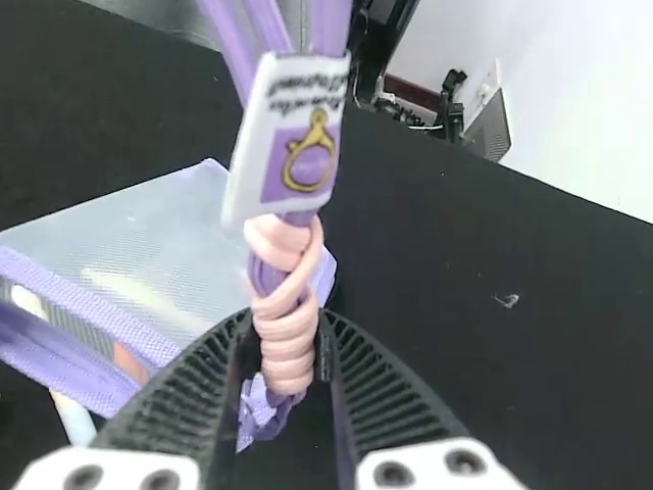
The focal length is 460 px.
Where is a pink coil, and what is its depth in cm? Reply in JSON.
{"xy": [287, 307], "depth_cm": 11.1}
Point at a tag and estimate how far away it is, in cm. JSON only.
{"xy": [287, 138], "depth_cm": 8.6}
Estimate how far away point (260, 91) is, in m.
0.078
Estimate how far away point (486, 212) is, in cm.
40.3
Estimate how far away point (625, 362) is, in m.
0.353
